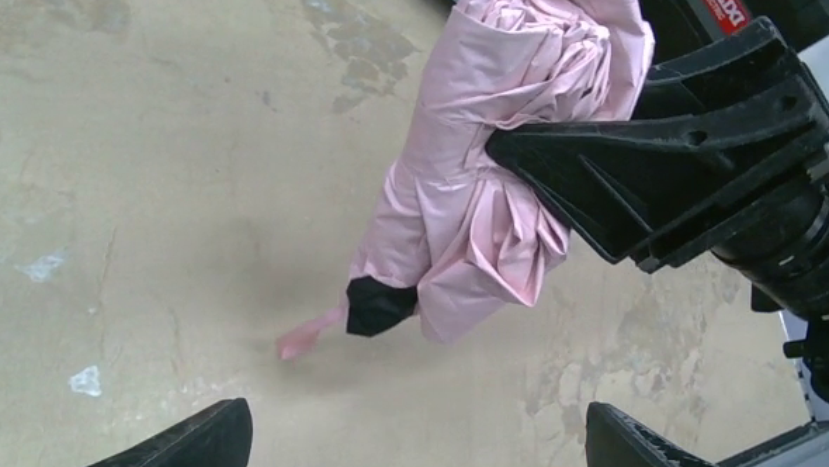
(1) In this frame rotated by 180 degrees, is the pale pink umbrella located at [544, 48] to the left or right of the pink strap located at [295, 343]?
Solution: left
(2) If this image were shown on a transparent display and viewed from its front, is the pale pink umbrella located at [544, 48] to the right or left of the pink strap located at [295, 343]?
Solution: right
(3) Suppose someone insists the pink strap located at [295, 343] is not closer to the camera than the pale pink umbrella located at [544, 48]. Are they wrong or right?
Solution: right
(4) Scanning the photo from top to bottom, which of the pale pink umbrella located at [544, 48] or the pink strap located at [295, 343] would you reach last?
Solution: the pink strap
